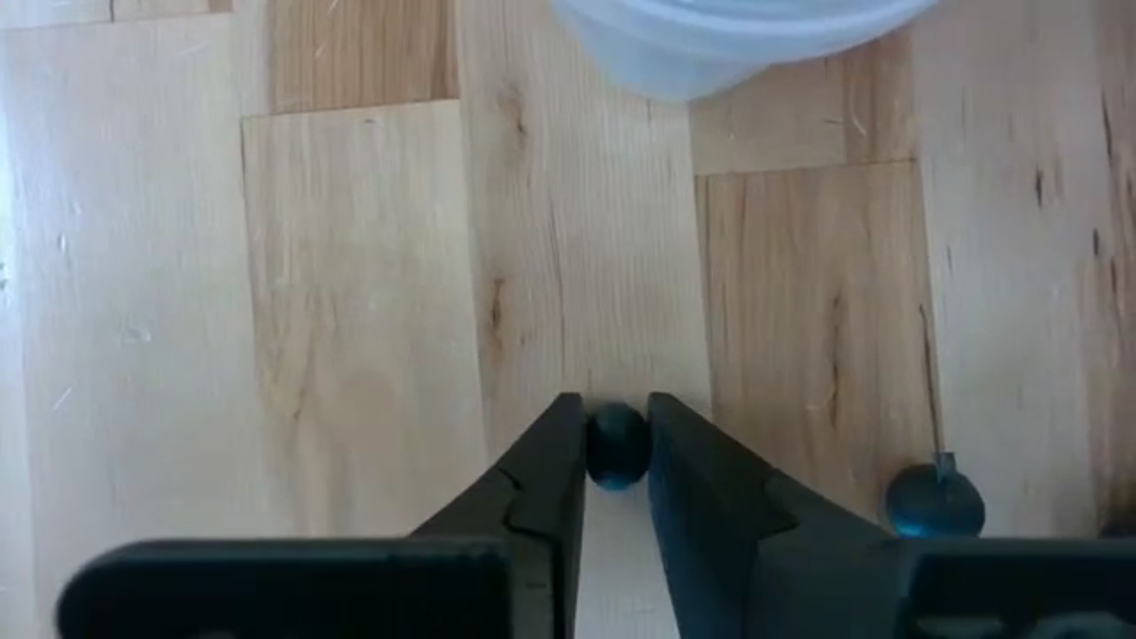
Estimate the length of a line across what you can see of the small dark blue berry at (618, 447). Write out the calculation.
True size ≈ 1.5 cm
Opposite edges: (618, 402), (618, 489)
Apparent size = 489 - 402 = 87 px
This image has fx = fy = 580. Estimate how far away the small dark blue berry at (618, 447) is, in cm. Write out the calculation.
Depth = focal length × true size / apparent size = 580 × 1.5 / 87 = 10.0 cm
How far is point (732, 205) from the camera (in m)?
0.104
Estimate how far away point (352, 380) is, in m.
0.106
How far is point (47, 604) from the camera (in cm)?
10.7
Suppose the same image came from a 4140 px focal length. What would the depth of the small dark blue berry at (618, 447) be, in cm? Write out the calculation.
Depth = focal length × true size / apparent size = 4140 × 1.5 / 87 = 71.4 cm
